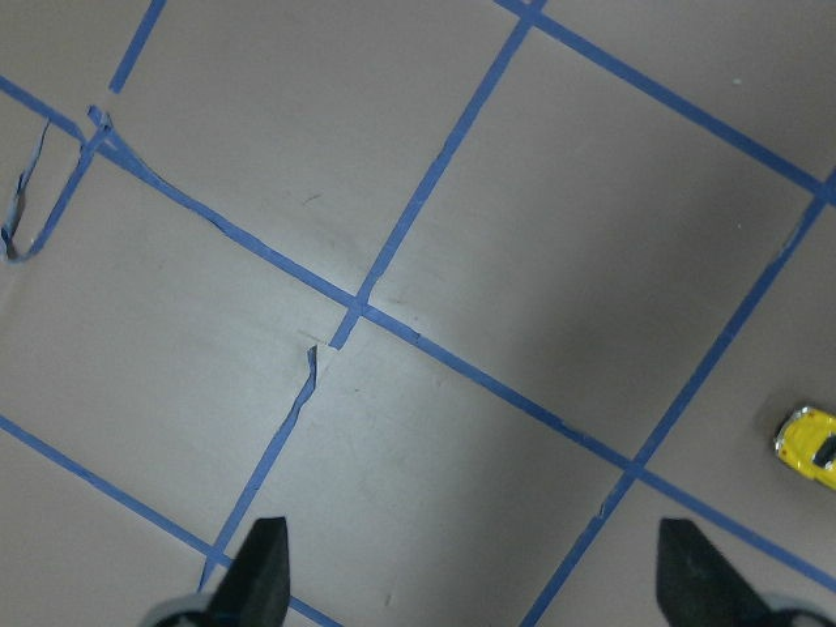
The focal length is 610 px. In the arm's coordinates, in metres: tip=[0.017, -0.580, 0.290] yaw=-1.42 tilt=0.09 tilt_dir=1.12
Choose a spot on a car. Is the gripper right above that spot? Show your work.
Car: at (805, 438)
Where the gripper would land: (470, 366)
Error right in the picture: about 0.229 m
Error up in the picture: about -0.048 m
Picture right, in the arm's axes = (cos(yaw), sin(yaw)) = (cos(-1.42), sin(-1.42)) = (0.150, -0.989)
Picture up, in the arm's axes = (-sin(yaw), cos(yaw)) = (0.989, 0.150)
Move = error right * picture right + error up * picture up = 0.229 * (0.150, -0.989) + (-0.048) * (0.989, 0.150) = (-0.013, -0.234) m
New position = tip + move = (0.017, -0.580) + (-0.013, -0.234) = (0.004, -0.814) m
Distance to move = sqrt((-0.013)^2 + (-0.234)^2) = 0.234 m
Lined up (within 0.02 m)? 0.234 >= 0.02, so no
